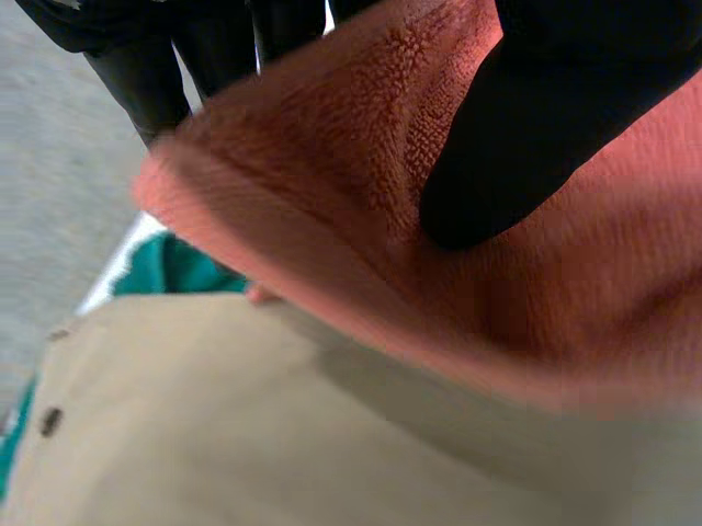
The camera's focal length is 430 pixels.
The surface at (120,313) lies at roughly 290 millimeters from the camera.
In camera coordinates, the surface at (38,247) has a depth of 545 millimeters.
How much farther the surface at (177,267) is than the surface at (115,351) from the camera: 76 millimeters.
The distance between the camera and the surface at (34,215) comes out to 534 millimeters.
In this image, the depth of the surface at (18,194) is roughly 516 millimeters.
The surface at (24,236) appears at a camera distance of 533 millimeters.
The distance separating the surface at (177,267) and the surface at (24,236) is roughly 338 millimeters.
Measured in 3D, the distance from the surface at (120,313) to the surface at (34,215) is 355 millimeters.
